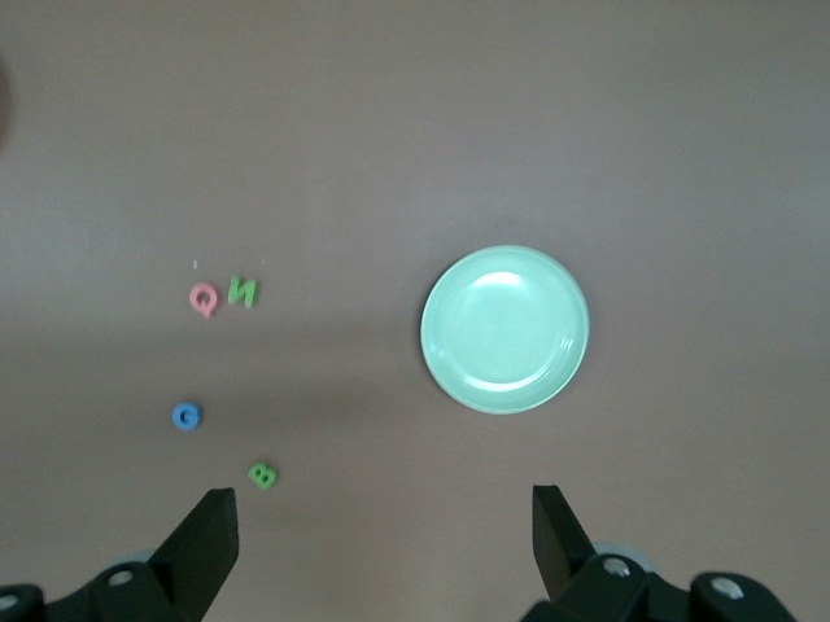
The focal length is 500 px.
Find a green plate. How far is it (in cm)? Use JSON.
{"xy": [506, 314], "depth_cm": 61.1}
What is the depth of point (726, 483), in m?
0.64
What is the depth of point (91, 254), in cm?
60.1
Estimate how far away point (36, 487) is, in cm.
62.6
